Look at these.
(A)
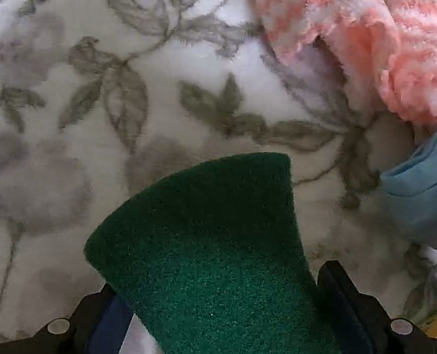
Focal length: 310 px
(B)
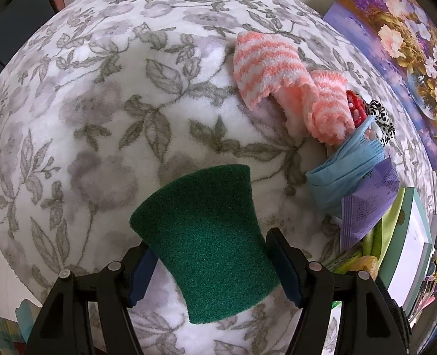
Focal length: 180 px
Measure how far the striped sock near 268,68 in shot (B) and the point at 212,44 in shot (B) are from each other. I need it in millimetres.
83 mm

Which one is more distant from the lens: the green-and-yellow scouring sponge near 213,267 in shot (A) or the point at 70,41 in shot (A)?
the point at 70,41 in shot (A)

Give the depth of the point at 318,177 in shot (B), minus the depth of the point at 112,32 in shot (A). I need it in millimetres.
-20 mm

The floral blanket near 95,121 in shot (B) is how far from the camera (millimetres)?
126 mm

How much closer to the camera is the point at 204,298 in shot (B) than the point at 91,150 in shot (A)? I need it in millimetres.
43 mm

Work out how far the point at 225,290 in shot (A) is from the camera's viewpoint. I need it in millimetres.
92 mm

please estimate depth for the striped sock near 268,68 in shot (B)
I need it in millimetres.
108 mm

